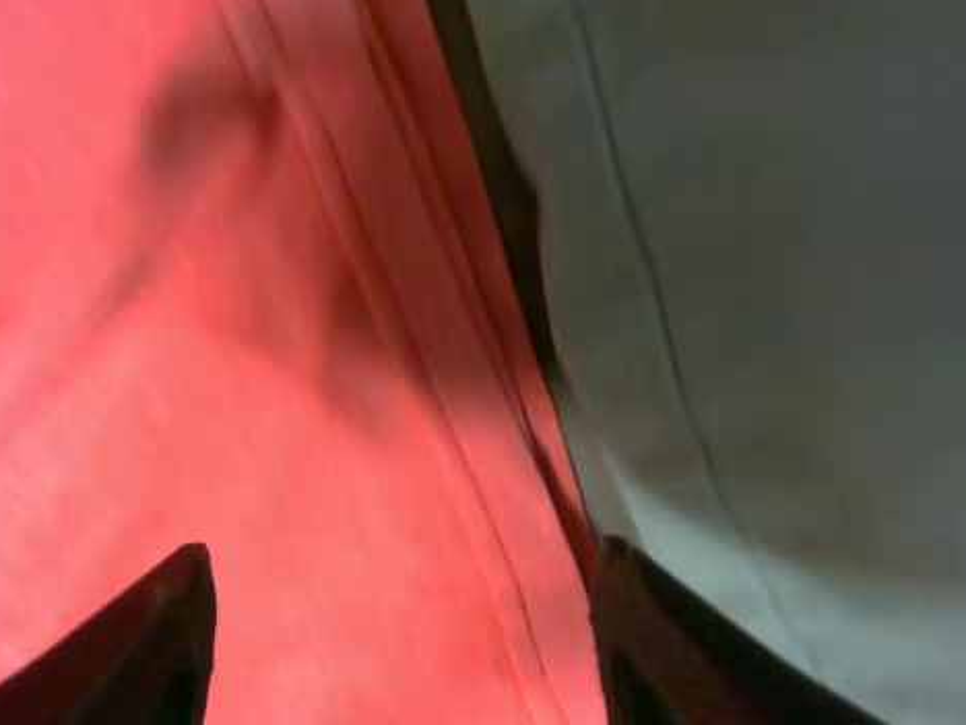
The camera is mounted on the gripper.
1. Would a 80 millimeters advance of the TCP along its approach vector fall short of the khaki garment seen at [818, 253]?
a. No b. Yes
a
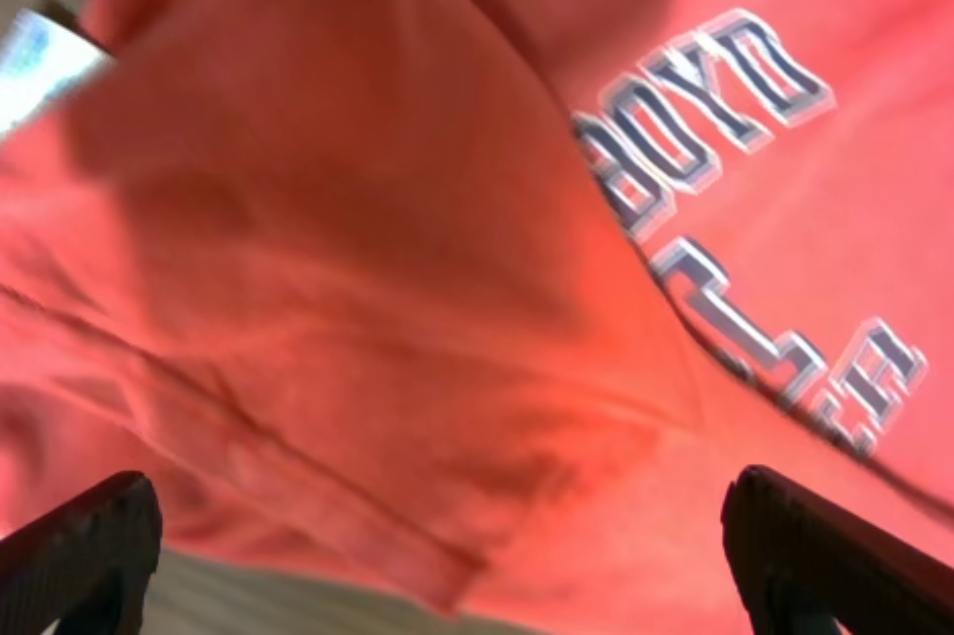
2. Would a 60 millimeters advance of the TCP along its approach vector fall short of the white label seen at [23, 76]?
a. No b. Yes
b
